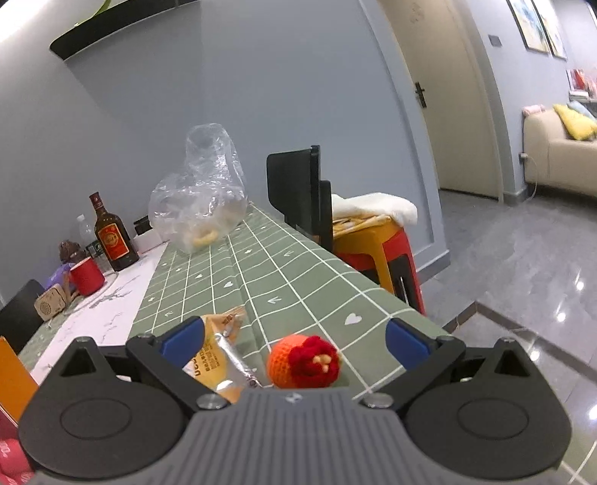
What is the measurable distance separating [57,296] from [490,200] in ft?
8.880

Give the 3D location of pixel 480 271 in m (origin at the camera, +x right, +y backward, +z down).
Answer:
(0.960, -1.274, 0.148)

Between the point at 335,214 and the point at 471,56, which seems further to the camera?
the point at 471,56

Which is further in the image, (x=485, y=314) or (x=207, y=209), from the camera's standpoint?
(x=485, y=314)

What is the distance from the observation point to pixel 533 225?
55.05 inches

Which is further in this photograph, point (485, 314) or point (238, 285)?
point (485, 314)

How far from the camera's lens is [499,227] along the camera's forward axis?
61.53 inches

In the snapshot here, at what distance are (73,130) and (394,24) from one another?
2639 millimetres

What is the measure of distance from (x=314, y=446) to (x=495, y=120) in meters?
2.325

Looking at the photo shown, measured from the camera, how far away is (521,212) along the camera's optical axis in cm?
159.8

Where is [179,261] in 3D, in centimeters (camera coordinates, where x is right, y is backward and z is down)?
(-26.5, -59.2, 4.1)

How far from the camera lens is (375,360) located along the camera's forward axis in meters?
0.184

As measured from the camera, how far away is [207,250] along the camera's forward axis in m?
0.592

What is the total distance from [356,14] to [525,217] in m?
1.678

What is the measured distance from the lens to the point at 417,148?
120.8 cm

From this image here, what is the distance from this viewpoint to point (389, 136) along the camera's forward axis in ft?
3.781

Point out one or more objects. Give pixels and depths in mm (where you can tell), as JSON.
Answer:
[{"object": "brown bottle", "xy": [112, 235], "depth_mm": 726}, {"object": "clear plastic bag", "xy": [203, 193]}, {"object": "red mug", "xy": [87, 276], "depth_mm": 625}]

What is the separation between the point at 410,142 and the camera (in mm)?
1196
